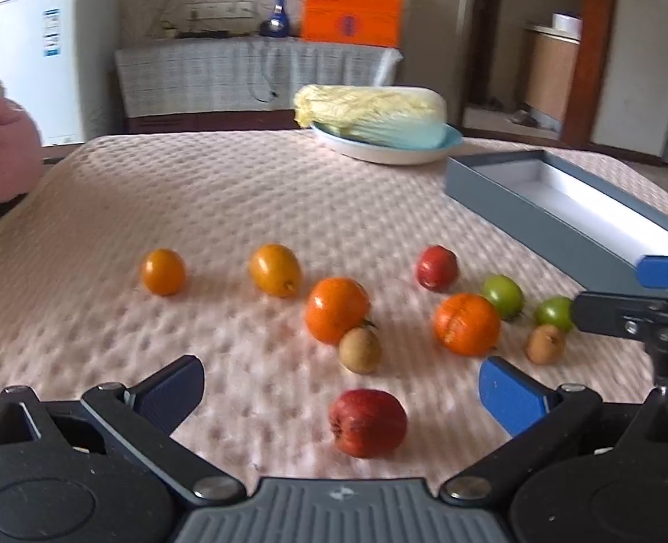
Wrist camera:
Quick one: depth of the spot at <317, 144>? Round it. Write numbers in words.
Fifty-six centimetres.
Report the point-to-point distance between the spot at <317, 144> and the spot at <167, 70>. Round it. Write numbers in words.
One hundred forty-four centimetres.
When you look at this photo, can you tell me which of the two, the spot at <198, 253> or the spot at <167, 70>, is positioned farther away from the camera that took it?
The spot at <167, 70>.
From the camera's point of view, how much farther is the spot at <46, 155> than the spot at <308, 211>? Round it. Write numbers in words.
Thirteen centimetres.
